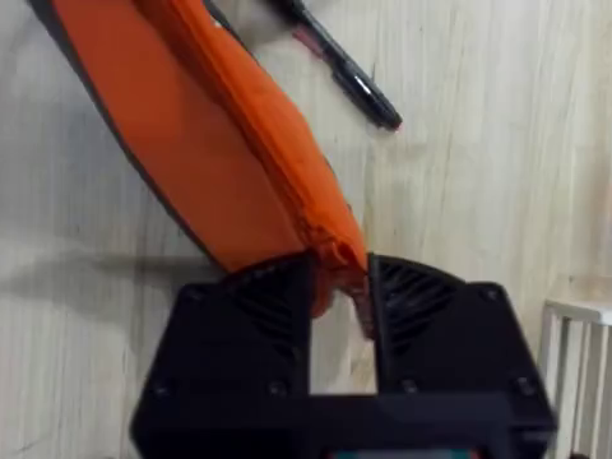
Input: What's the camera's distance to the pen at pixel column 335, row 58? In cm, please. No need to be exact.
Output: roughly 29 centimetres
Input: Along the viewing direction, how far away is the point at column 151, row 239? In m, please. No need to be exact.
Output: roughly 0.27 metres
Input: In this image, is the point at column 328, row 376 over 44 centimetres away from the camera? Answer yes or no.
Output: no
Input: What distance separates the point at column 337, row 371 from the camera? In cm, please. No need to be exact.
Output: roughly 31 centimetres
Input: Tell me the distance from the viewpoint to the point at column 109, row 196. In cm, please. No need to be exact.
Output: roughly 26 centimetres
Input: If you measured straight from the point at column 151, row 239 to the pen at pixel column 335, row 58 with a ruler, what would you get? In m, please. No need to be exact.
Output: roughly 0.16 metres
